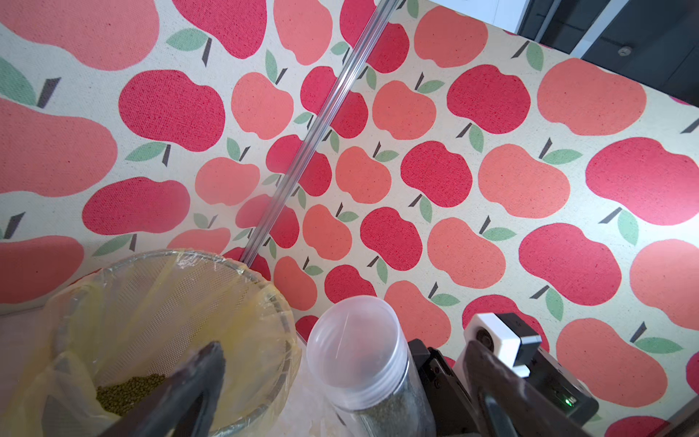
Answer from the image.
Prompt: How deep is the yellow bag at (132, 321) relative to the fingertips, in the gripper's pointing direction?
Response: about 171 mm

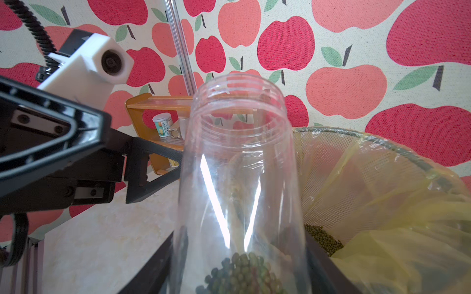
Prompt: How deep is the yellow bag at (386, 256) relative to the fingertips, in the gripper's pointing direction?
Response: about 14 mm

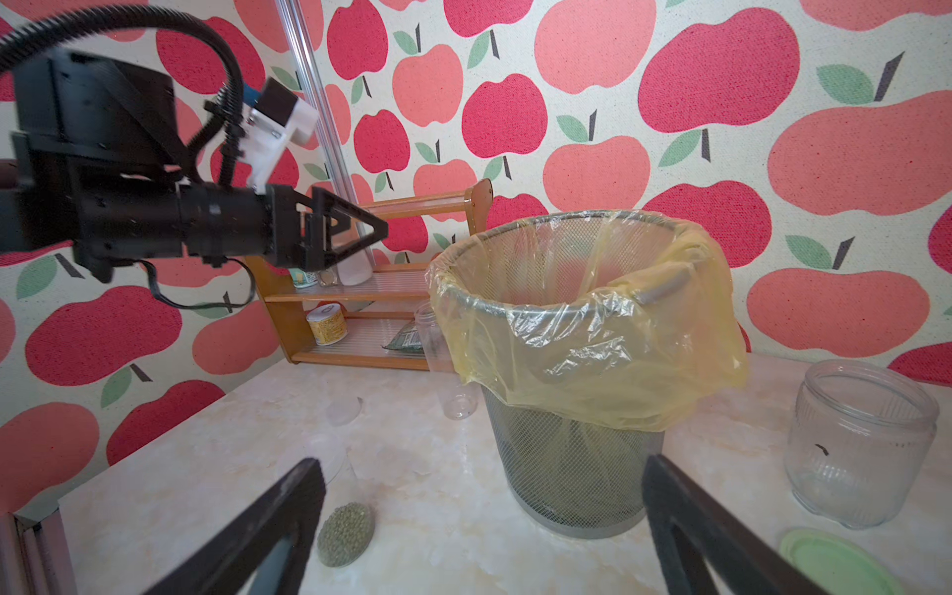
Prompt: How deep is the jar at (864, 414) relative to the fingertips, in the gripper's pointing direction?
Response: about 140 mm

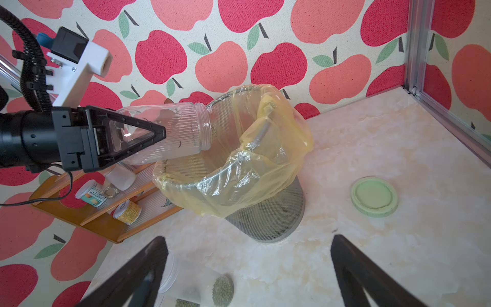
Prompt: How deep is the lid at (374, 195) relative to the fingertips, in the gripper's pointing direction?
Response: about 221 mm

